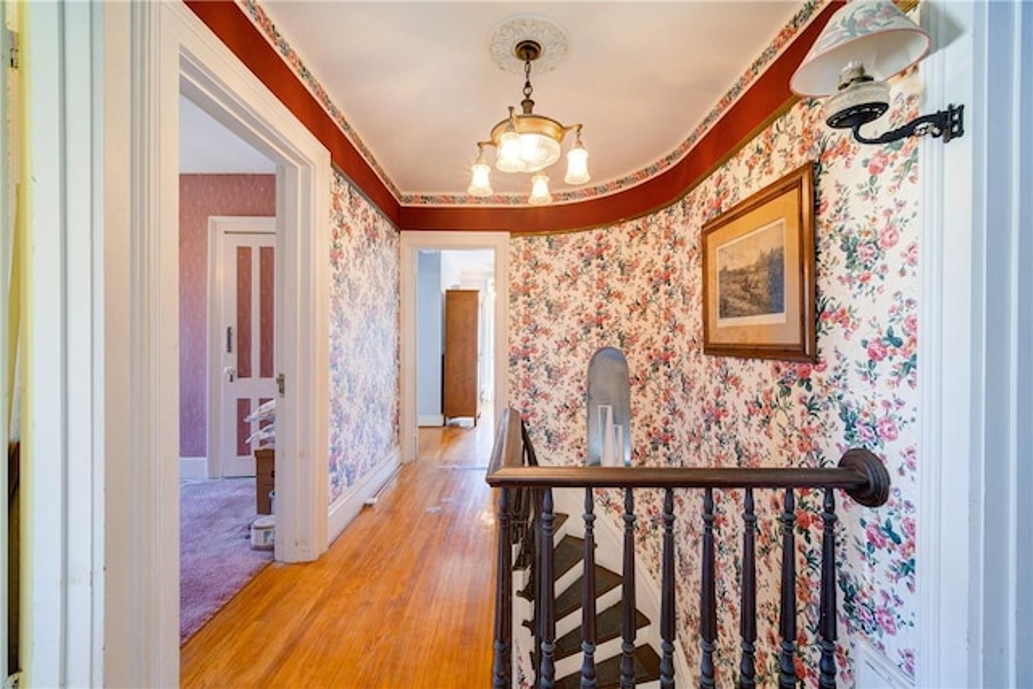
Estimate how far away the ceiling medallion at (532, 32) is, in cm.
171.9
